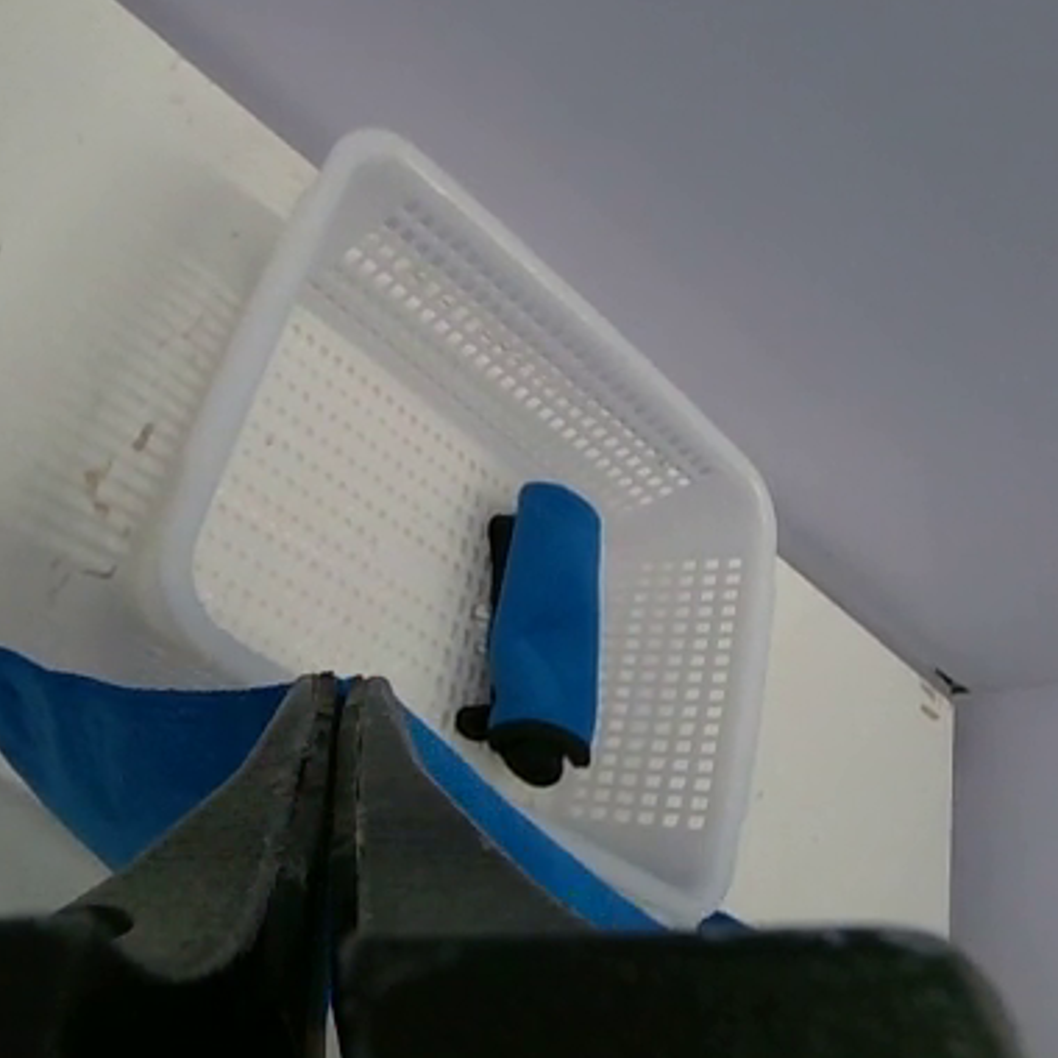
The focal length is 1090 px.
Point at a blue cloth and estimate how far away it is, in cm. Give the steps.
Pixel: (547, 608)
Endpoints: (492, 630), (600, 634)
Span in the image = √((600 − 492)² + (634 − 630)²) = 108 px
Physical span ≈ 5.9 cm
Depth = focal length × physical span / span in the image = 1090 × 5.9 / 108 = 59.5 cm
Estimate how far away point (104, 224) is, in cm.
50.5
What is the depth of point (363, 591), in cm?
55.4
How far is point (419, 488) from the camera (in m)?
0.595
